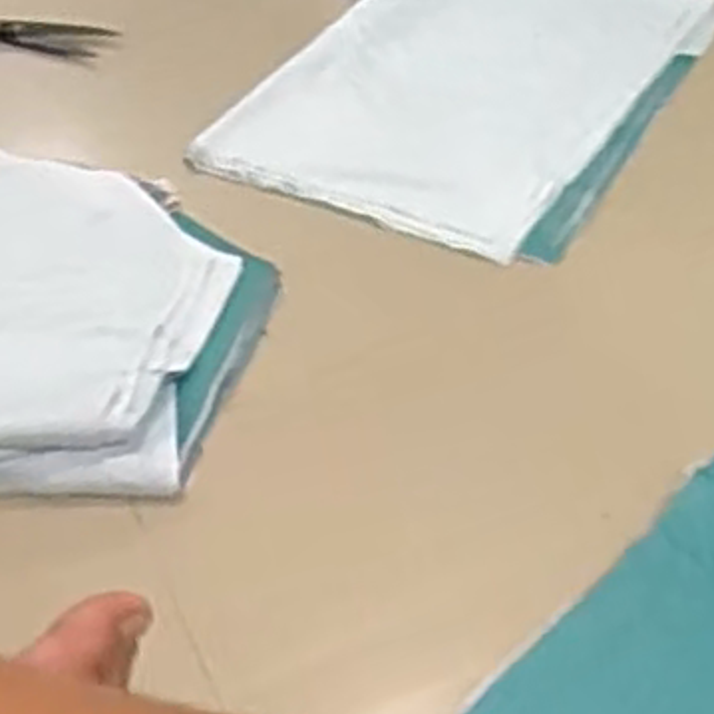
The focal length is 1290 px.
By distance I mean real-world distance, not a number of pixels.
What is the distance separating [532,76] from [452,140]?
10.2cm

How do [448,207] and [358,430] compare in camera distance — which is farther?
[448,207]

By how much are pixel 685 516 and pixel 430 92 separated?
450 millimetres

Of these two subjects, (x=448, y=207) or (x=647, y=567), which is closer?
(x=647, y=567)

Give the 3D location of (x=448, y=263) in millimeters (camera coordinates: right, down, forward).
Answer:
(58, -59, 814)

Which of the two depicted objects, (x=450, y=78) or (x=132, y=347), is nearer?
(x=132, y=347)

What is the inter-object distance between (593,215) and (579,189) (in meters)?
0.024

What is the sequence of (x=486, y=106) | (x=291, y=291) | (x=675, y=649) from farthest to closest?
1. (x=486, y=106)
2. (x=291, y=291)
3. (x=675, y=649)

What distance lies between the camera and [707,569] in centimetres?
61.3

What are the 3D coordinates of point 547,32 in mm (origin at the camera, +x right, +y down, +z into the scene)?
(153, -259, 1010)

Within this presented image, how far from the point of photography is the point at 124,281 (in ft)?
2.606

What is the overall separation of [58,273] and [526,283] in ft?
0.947

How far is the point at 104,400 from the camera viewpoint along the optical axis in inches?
27.84

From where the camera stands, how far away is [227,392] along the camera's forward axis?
749 mm

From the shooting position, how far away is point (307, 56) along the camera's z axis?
98.5 centimetres

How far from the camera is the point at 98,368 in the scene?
0.736 metres

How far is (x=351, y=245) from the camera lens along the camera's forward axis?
2.755 feet

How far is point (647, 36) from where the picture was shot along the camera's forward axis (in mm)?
977

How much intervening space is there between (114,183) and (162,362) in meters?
0.196

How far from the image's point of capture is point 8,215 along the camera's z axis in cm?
87.2

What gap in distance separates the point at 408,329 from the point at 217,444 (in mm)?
135

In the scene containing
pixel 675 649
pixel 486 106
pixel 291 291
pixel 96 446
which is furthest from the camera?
pixel 486 106

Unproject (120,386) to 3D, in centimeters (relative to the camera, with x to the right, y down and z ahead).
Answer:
(-12.8, 1.6, 71.6)
